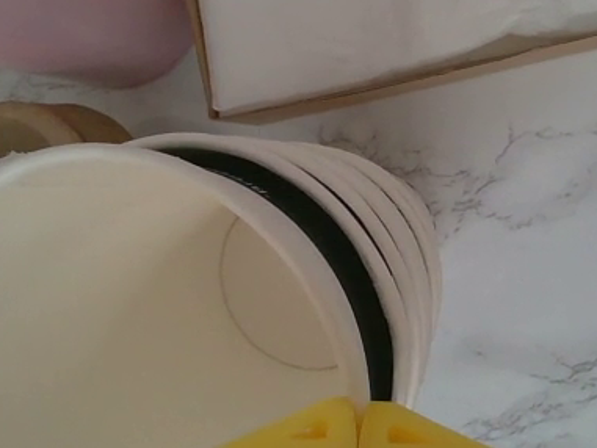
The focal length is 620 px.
Query: What's the distance from my viewpoint to the top lidless cream cup seen at (88,348) (mm)? No need to be exact.
Result: Depth: 151mm.
Query: Estimate the distance from the camera to the surface at (188,179). I need it in mm. No need to be exact.
Result: It's about 97mm away.
Query: How far from the camera would you say the surface at (594,33) is (mm)? No need to be exact.
Result: Depth: 222mm.
Query: For this image, determine the depth of the surface at (85,307). I need it in mm. No need to be exact.
Result: It's 149mm away.
Query: Could you check if the surface at (107,149) is closer to the camera than 200mm?
Result: Yes
